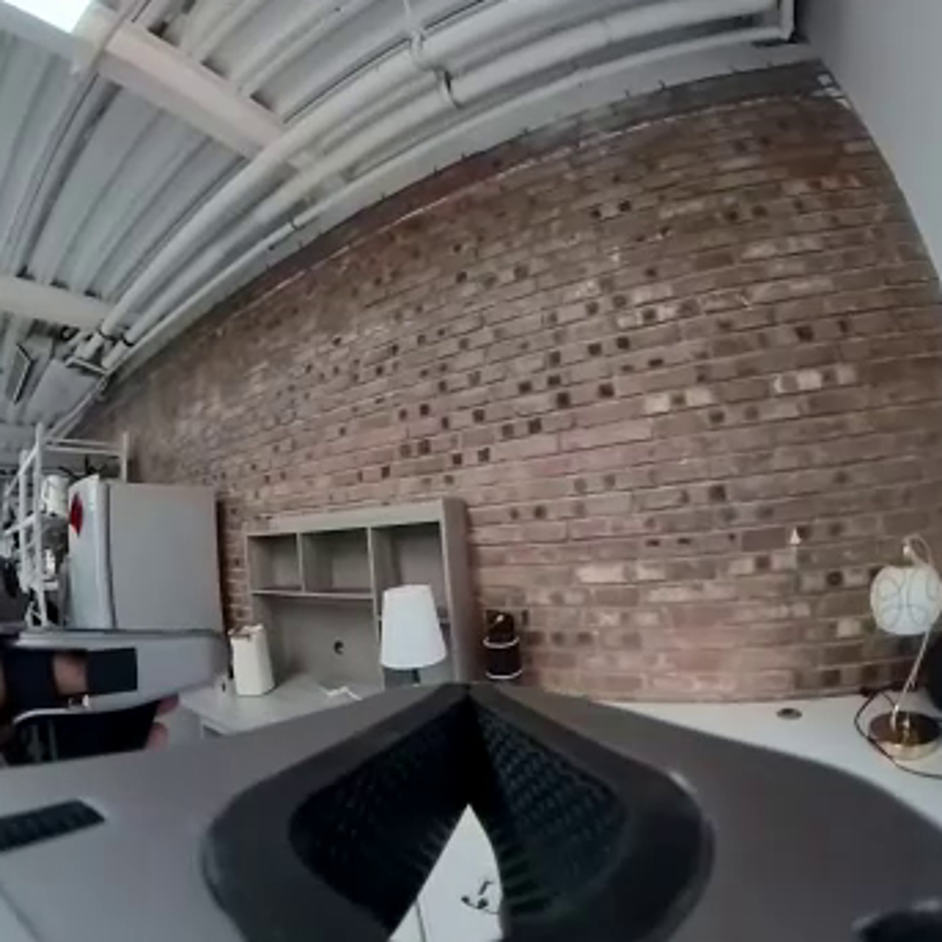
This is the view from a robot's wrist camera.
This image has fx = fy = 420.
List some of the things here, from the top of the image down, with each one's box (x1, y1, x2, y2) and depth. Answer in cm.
1. white refrigerator: [63, 475, 222, 634], 140.3 cm
2. white table lamp: [379, 585, 448, 684], 92.1 cm
3. black cylindrical object: [483, 612, 522, 681], 102.1 cm

